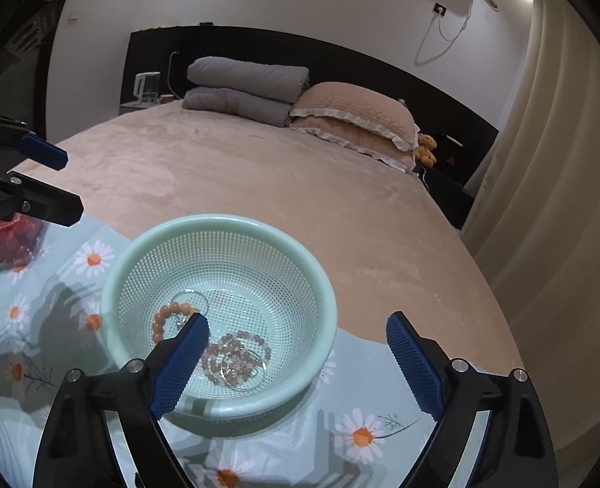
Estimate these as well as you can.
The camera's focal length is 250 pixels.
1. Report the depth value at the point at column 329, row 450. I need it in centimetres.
Roughly 16.5cm.
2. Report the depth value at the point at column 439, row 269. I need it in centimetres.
Roughly 48.4cm.
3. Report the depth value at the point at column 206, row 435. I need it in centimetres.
Roughly 15.4cm.
